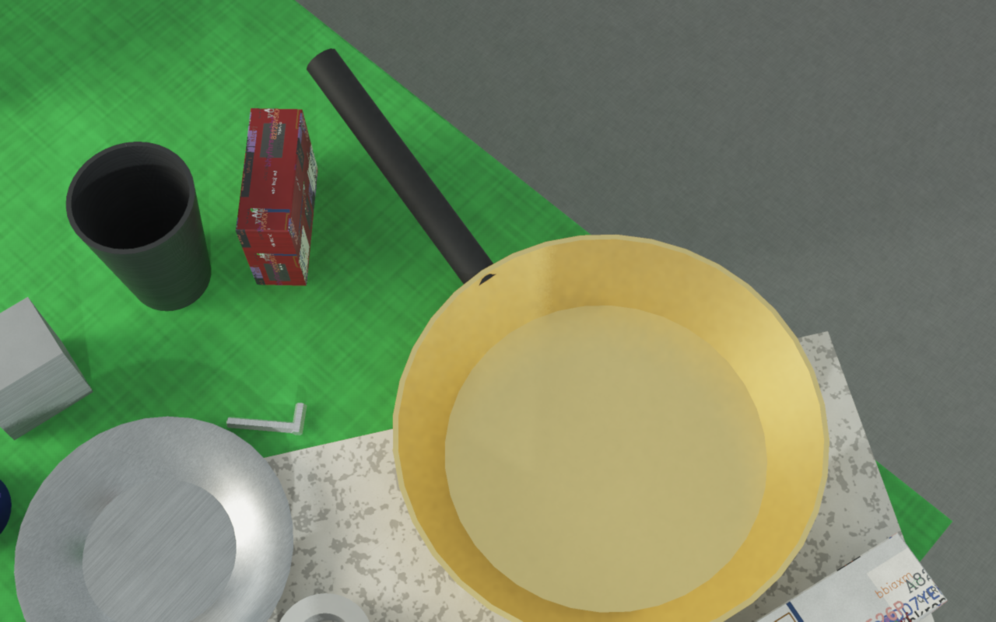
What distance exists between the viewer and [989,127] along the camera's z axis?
1589mm

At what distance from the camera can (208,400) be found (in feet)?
2.67

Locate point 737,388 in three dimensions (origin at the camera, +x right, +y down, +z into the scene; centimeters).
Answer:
(14.1, 4.6, 80.7)

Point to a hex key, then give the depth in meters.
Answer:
(272,424), 0.800 meters

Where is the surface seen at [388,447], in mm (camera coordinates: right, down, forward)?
(-64, 80, 798)

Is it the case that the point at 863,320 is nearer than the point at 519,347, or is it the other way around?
the point at 519,347

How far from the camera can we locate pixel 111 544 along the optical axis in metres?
0.77

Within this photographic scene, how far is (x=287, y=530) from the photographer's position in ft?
2.50

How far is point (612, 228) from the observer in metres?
1.54

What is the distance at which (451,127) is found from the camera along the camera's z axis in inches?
35.01

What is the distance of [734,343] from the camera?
806mm

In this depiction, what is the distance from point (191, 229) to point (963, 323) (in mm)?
990

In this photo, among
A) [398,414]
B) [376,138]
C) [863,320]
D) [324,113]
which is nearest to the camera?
[398,414]

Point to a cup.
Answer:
[138,214]

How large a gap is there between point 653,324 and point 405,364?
15.1 cm

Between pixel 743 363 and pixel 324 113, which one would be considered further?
pixel 324 113

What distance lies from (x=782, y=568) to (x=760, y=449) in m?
0.09

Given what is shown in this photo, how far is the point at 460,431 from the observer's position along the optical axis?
797 mm

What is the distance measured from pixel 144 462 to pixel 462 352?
19.3 centimetres
